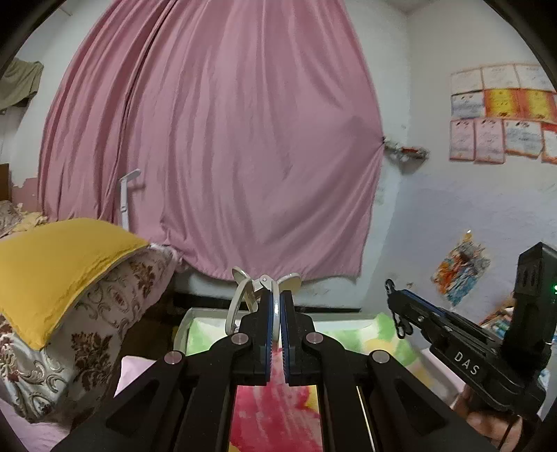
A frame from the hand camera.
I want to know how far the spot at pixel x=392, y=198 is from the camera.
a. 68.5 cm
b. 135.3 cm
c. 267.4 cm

b.

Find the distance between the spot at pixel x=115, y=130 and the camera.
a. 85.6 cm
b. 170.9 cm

a.

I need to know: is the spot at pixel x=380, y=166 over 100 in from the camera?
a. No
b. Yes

a.

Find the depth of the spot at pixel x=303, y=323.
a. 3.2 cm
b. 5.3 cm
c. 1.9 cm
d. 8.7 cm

d.

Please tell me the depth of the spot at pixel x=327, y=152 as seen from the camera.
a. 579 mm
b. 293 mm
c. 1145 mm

c.

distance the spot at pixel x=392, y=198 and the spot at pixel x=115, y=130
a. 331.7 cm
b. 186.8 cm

b.

